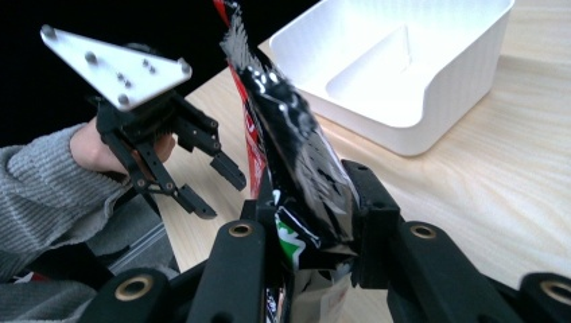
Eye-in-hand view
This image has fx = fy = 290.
Q1. The tub near (396, 74) or the point at (119, 65), which one's closer?
A1. The point at (119, 65).

Q2. The crinkled foil near (296, 155) or the point at (354, 73), which one's closer?
A2. The crinkled foil near (296, 155).

Q3. The point at (283, 255) or the point at (470, 245), which one's closer?
A3. The point at (283, 255).

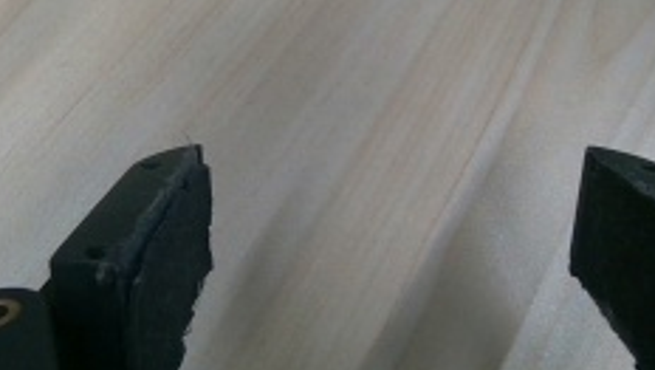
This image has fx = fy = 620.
Q4. The point at (91, 255) or the point at (436, 218), which one's closer?
A4. The point at (91, 255).

Q5. The point at (114, 117) or the point at (83, 261), which one's closer?
A5. The point at (83, 261).

Q6. The point at (263, 345) or the point at (139, 182), which one's closer?
A6. The point at (139, 182).

